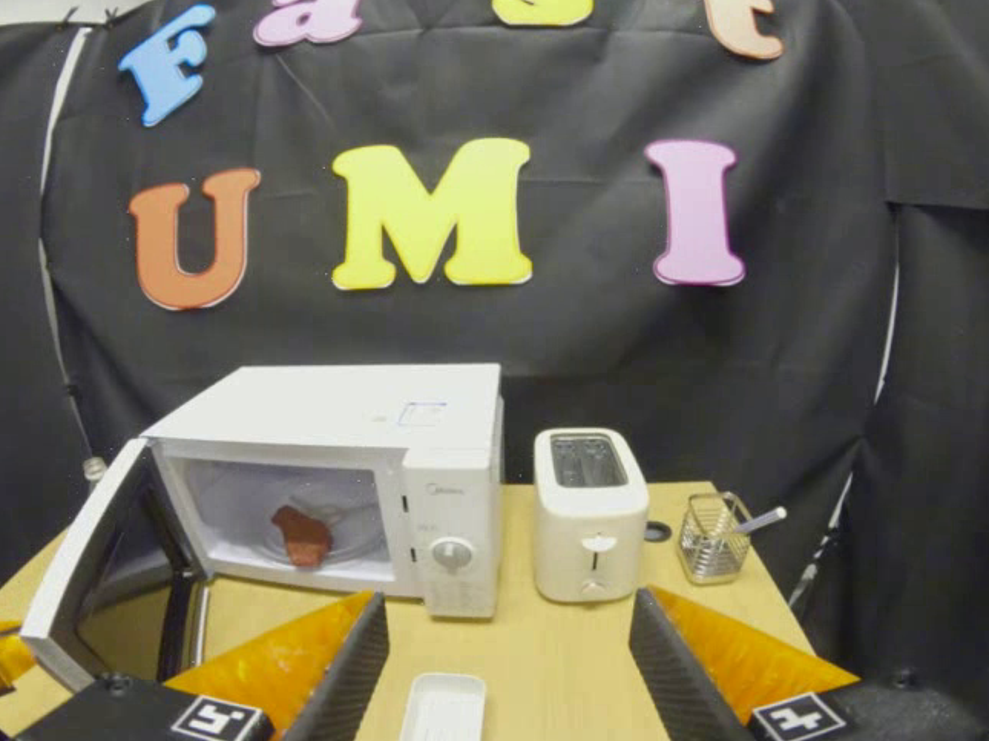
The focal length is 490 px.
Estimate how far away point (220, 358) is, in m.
0.888
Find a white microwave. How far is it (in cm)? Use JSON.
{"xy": [371, 448], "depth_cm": 45.6}
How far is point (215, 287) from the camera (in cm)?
83.8
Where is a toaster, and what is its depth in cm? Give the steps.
Position in the image: (589, 517)
Endpoints: (535, 515), (646, 515)
Size in pixels = 646 - 535 = 111 px
True size ≈ 12.1 cm
Distance = focal length * true size / size in pixels = 490 * 12.1 / 111 = 53.4 cm
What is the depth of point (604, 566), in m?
0.520
